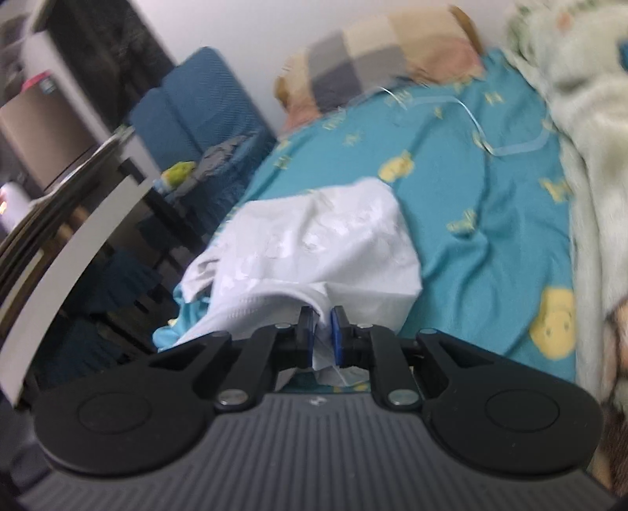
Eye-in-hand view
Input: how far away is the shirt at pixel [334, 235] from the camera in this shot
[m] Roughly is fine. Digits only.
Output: 0.36
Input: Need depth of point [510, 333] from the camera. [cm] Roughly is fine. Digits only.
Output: 21
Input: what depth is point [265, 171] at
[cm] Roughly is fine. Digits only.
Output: 80
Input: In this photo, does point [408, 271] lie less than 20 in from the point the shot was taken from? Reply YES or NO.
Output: YES
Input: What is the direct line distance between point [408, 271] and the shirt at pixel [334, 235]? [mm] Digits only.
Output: 118
